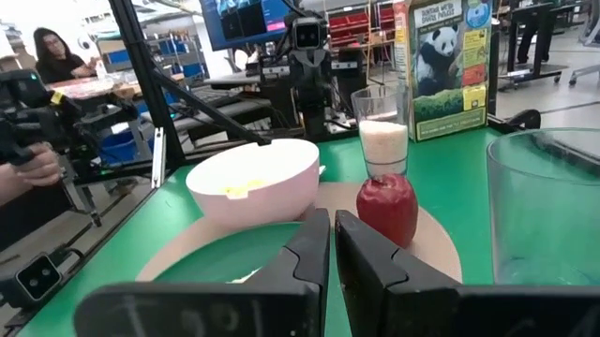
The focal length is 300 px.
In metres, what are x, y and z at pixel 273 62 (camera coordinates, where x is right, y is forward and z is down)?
(-0.056, 0.556, -0.200)

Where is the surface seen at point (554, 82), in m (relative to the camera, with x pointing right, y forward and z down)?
(3.223, 3.892, -1.149)

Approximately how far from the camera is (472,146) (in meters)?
0.564

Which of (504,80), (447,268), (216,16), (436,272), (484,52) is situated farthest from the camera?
(504,80)

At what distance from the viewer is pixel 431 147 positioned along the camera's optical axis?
597mm

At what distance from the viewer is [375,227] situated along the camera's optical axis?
1.048 feet

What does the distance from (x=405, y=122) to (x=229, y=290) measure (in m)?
0.449

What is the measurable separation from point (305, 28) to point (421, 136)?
313 millimetres

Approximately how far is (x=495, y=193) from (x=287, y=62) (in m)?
0.459

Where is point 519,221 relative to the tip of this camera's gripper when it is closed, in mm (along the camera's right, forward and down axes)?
(120, 74, 12)

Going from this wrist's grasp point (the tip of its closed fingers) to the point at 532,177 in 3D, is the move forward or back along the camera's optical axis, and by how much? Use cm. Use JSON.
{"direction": "forward", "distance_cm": 5.2}

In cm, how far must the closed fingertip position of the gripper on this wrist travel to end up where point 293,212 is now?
27.5

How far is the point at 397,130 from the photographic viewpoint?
1.442 ft

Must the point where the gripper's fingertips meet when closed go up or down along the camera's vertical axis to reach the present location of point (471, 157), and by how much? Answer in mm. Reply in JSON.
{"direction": "up", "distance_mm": 43}

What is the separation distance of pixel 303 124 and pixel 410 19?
32.4 centimetres

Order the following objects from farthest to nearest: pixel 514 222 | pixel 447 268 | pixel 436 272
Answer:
pixel 447 268 > pixel 514 222 > pixel 436 272

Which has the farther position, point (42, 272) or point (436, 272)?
point (42, 272)

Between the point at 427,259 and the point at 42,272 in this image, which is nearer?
the point at 427,259

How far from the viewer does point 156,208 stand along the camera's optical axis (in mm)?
570

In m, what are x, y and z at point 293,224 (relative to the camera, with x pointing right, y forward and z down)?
(-0.012, 0.356, 0.061)

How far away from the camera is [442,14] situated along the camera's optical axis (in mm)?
535

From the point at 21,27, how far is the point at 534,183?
15.087 ft

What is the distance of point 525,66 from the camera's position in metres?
4.101

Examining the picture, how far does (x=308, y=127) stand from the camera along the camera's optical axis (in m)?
0.740

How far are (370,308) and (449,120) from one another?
0.638 metres

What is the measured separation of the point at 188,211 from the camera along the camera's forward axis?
1.740ft

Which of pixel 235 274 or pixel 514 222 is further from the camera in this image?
pixel 235 274
